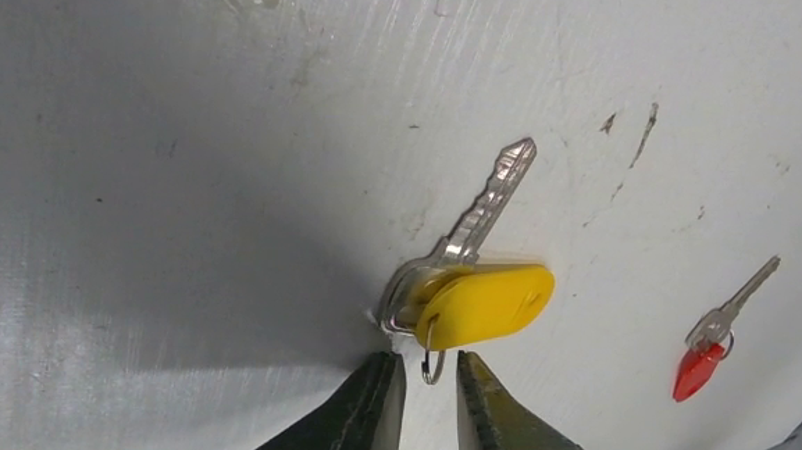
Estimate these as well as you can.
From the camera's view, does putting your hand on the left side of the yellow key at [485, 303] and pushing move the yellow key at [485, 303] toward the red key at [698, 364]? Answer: yes
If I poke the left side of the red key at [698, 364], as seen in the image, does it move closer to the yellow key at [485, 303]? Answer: no
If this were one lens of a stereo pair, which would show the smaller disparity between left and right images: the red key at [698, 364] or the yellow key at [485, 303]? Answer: the red key
